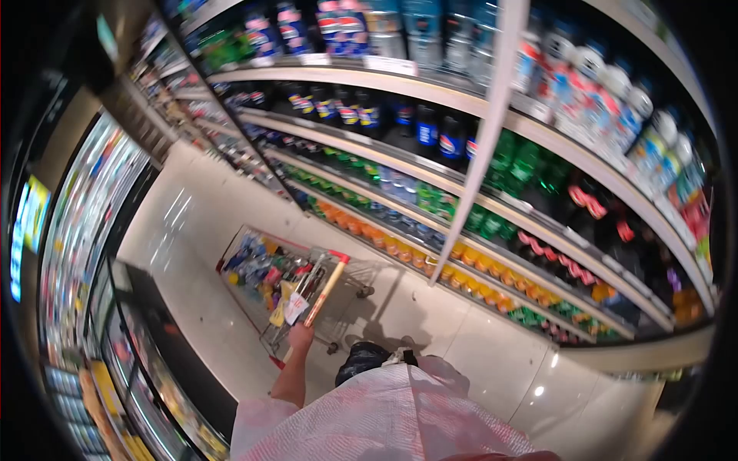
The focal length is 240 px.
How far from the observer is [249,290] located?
45.43 inches

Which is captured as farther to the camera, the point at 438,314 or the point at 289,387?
the point at 438,314

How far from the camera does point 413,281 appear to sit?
1.725 metres

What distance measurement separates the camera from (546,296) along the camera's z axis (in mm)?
891

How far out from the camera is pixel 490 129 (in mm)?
338

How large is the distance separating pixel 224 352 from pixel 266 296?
3.225 feet

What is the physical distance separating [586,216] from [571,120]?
1.075 feet

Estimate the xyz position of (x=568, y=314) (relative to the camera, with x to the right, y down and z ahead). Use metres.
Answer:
(1.086, 0.452, 0.876)

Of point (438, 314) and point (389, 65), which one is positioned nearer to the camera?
point (389, 65)

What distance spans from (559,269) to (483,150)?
658 mm

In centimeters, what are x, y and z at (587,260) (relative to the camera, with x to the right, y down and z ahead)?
(72.3, 9.8, 52.5)

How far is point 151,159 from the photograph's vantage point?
3.308 m

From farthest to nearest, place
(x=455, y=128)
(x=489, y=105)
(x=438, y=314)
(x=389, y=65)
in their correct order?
(x=438, y=314), (x=455, y=128), (x=389, y=65), (x=489, y=105)

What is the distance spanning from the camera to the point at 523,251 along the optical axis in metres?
0.763

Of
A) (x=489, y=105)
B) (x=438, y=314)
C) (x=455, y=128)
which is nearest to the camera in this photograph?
(x=489, y=105)

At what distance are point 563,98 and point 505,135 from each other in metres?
0.180

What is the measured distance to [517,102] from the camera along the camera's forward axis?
320 mm

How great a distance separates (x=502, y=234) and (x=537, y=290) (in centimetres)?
43.1

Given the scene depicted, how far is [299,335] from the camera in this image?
70.8 centimetres

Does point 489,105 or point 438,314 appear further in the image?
point 438,314

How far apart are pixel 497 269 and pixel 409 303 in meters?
0.771

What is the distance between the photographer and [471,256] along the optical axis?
3.574 ft

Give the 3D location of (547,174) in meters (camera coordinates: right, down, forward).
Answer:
(0.506, -0.159, 0.516)
